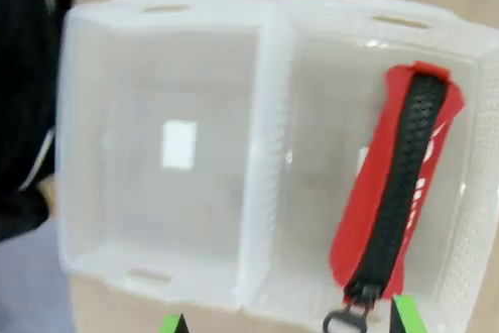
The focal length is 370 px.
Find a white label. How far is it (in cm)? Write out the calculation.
Pixel: (177, 135)
Opposite edges: (177, 168), (180, 120)
Apparent size = √((180 − 177)² + (168 − 120)²) = 48 px
Physical size ≈ 5.3 cm
Distance from the camera = focal length × physical size ÷ apparent size = 370 × 5.3 ÷ 48 = 40.9 cm
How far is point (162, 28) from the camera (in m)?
0.358
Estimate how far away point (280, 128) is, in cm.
34.5
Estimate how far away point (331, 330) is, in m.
0.324
